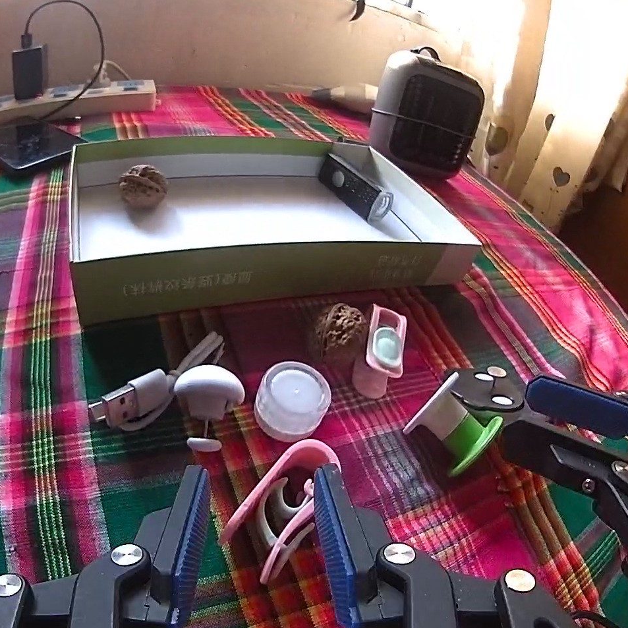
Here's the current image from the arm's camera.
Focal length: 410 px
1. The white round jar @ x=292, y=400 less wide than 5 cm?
Yes
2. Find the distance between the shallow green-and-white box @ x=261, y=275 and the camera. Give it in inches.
From where the picture was taken, the shallow green-and-white box @ x=261, y=275 is about 7.4 in away.
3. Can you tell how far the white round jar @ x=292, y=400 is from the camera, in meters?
From where the picture was taken, the white round jar @ x=292, y=400 is about 0.150 m away.
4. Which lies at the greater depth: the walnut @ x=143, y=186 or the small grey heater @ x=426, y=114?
Comparing the small grey heater @ x=426, y=114 and the walnut @ x=143, y=186, the more distant object is the small grey heater.
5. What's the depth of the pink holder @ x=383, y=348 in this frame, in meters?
Along the camera's viewing axis, the pink holder @ x=383, y=348 is 0.169 m out.
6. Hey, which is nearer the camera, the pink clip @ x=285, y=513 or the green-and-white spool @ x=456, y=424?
Of the pink clip @ x=285, y=513 and the green-and-white spool @ x=456, y=424, nearest the camera position is the pink clip.
